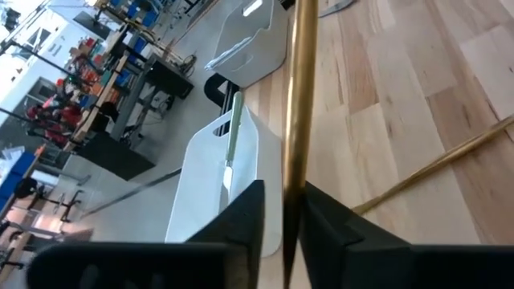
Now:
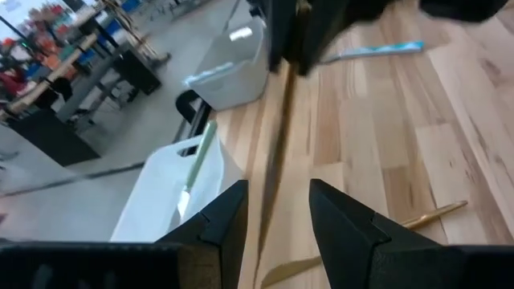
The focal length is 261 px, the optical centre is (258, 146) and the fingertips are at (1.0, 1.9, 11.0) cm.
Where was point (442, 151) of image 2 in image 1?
[498, 57]
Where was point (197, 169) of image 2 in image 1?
[233, 142]
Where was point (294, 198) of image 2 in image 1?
[334, 148]
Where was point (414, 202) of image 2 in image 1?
[470, 121]
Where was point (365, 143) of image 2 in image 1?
[401, 75]
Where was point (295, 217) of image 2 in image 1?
[340, 164]
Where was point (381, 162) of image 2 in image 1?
[424, 90]
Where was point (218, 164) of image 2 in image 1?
[253, 134]
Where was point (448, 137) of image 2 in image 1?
[503, 41]
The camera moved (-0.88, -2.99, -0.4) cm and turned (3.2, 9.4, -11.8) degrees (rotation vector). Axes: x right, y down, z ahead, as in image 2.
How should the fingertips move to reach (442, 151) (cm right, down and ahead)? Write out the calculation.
Same point in image 1: (498, 57)
Lens distortion: small
Corrected for the turn = (498, 57) rotated by (-3.2, -9.4, 11.8) degrees = (436, 123)
Disparity in y = 123 − 151 = -28 px
Pixels from centre = 123 − 146 = -23 px
Depth = (focal length × move down − pixels from centre × move ahead) ÷ disparity = (261 × (-2.99) − (-23) × (-0.4)) ÷ (-28) = (-780.39 − 9.2) ÷ (-28) = -789.59 ÷ (-28) = 28.2 cm
Right of the camera ≈ 20.2 cm
Down from the camera ≈ 0.5 cm
Offset = (right, down, depth) − fingertips = (20.2, 0.5, 28.2) − (1.0, 1.9, 11.0) = (19.2, -1.4, 17.2) cm
Would closing now pinch that exact spot? no
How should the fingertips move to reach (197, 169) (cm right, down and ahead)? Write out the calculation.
Same point in image 1: (233, 142)
Lens distortion: small
Corrected for the turn = (233, 142) rotated by (-3.2, -9.4, 11.8) degrees = (189, 147)
Disparity in y = 147 − 169 = -22 px
Pixels from centre = 147 − 146 = 1 px
Depth = (focal length × move down − pixels from centre × move ahead) ÷ disparity = (261 × (-2.99) − 1 × (-0.4)) ÷ (-22) = (-780.39 − (-0.4)) ÷ (-22) = -779.99 ÷ (-22) = 35.5 cm
Right of the camera = (x − centre x) × depth ÷ focal length = (197 − 258) × 35.5 ÷ 261 = -8.3 cm
Down from the camera = (y − centre y) × depth ÷ focal length = (169 − 146) × 35.5 ÷ 261 = 3.1 cm
Offset = (right, down, depth) − fingertips = (-8.3, 3.1, 35.5) − (1.0, 1.9, 11.0) = (-9.3, 1.2, 24.5) cm
Would closing now pinch that exact spot? no
